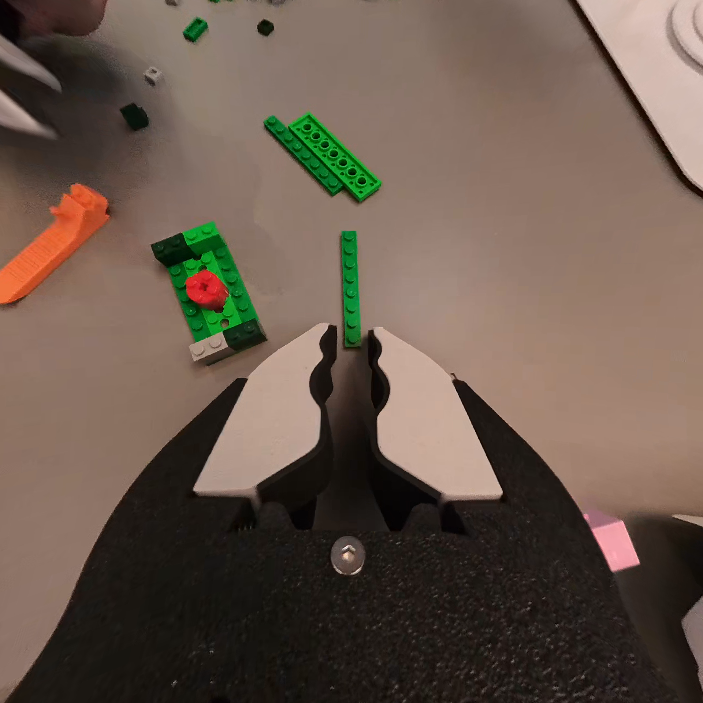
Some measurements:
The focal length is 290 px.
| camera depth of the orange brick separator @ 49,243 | 15 cm |
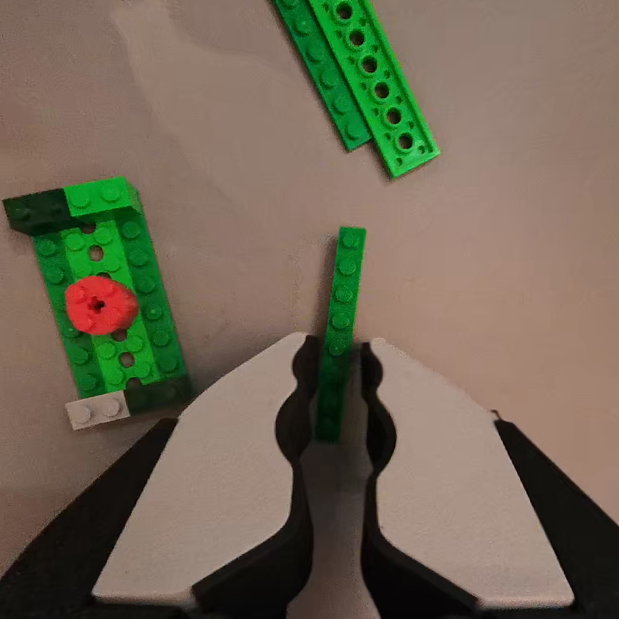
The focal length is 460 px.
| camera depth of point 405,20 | 16 cm |
